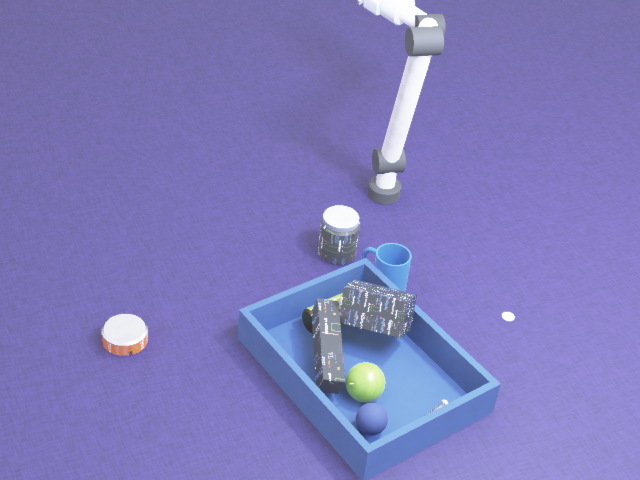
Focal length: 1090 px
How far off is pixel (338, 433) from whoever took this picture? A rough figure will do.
About 1.9 m.
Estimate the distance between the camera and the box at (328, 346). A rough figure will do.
About 2.0 m.
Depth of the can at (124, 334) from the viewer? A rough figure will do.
About 2.0 m.
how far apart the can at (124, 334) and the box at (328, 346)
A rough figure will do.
About 0.4 m.
